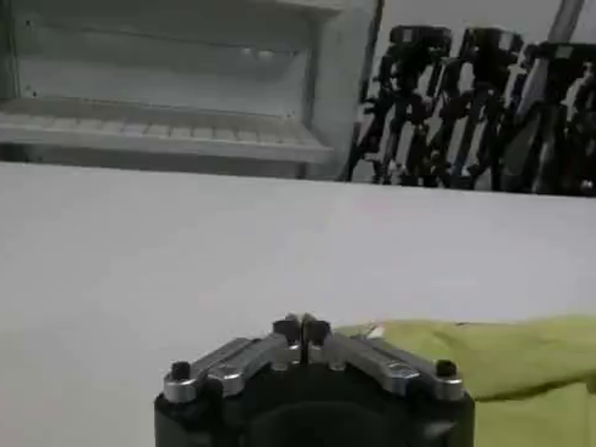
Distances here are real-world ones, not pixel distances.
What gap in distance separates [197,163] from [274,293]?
107.6 centimetres

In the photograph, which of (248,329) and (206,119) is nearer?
(248,329)

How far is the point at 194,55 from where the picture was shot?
1227 mm

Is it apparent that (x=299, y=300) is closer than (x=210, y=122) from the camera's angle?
Yes

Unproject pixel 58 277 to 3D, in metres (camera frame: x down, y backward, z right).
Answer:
(0.042, -0.301, -0.187)

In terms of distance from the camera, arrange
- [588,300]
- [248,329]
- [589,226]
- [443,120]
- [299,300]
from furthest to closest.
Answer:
[443,120] → [589,226] → [588,300] → [299,300] → [248,329]

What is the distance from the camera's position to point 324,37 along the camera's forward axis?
1.209 m

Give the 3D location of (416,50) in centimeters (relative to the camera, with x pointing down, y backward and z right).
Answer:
(-47.4, -111.8, 32.4)

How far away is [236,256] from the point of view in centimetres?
36.8

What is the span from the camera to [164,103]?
126.4 centimetres

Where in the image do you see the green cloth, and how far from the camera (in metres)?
(518, 366), 0.269 metres

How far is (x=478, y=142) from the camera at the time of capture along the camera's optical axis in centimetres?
145.7

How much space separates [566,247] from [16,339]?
1.868 feet

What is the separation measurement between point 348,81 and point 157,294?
81.9 cm

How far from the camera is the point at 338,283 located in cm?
35.2

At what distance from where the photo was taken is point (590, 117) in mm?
1386

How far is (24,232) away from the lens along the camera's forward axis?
35.5 cm

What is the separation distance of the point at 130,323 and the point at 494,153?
1.443 metres
